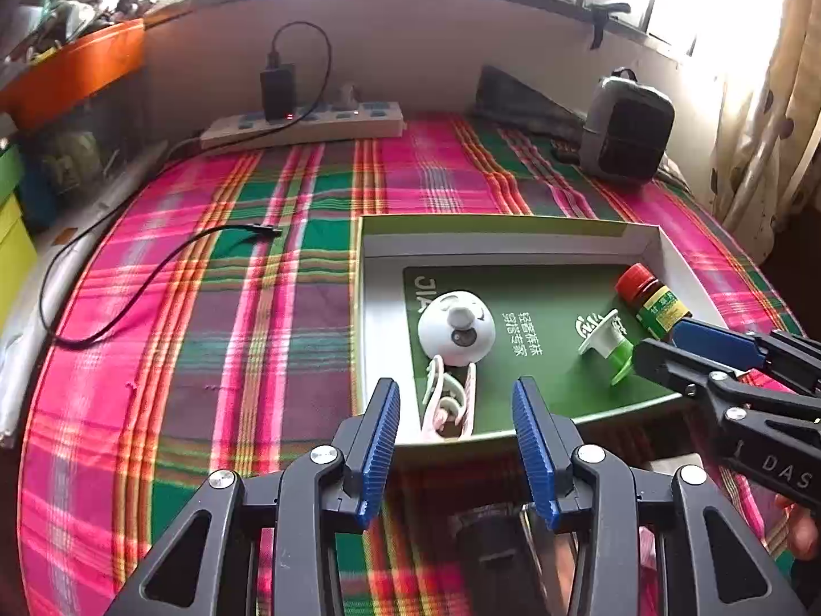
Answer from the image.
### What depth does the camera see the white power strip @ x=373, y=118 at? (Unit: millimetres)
370 millimetres

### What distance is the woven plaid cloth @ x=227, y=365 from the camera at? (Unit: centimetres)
16.5 centimetres

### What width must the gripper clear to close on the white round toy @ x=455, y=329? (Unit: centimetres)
4.0 centimetres

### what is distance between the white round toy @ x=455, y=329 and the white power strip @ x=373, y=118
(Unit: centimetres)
31.2 centimetres

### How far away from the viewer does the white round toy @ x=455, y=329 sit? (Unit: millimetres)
180 millimetres

